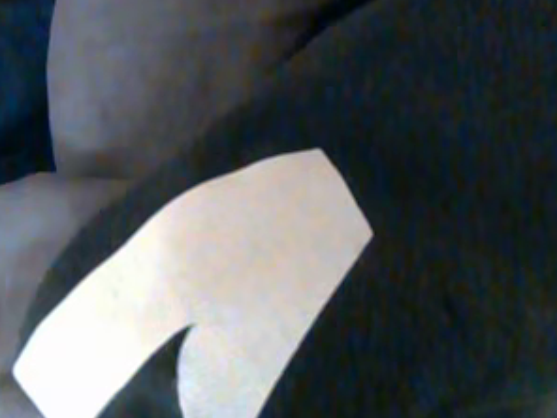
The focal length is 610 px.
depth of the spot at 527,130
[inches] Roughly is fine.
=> roughly 3 in
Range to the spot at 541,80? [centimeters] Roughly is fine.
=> roughly 9 cm
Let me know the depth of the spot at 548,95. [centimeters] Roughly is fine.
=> roughly 9 cm
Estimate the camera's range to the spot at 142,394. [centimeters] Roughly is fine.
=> roughly 8 cm
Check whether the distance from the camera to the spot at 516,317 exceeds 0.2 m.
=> no
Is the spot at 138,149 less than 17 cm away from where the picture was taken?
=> yes
